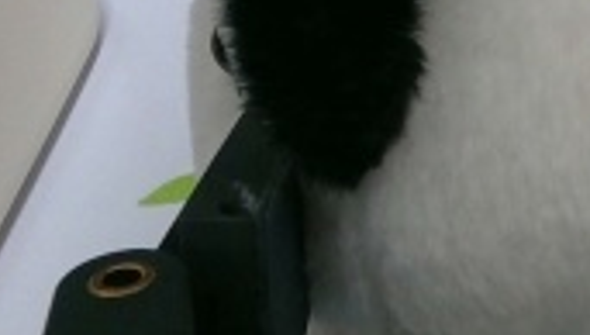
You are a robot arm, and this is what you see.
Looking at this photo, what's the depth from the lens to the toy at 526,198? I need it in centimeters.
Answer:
approximately 7.4 cm
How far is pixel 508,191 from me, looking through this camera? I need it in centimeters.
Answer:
approximately 7.5 cm
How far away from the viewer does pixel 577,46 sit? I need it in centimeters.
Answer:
approximately 7.2 cm
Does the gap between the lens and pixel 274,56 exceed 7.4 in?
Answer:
no
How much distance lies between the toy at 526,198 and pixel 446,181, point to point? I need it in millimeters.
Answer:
approximately 8 mm
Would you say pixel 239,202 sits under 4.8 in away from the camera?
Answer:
yes
